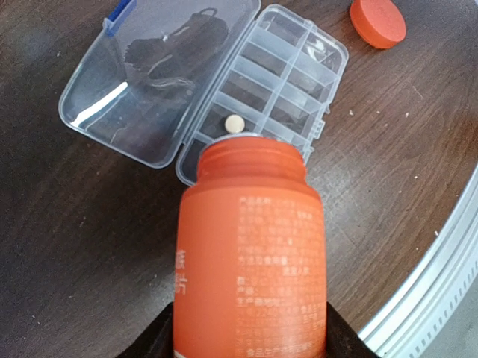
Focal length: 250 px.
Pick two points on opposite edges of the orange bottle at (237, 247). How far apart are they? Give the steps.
Actual size: about 4.7 cm
Edge pixels: (177, 247), (324, 247)
Size in pixels = 324 - 177 = 147 px
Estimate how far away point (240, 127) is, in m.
0.144
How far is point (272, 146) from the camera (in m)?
0.082
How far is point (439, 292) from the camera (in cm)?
20.0
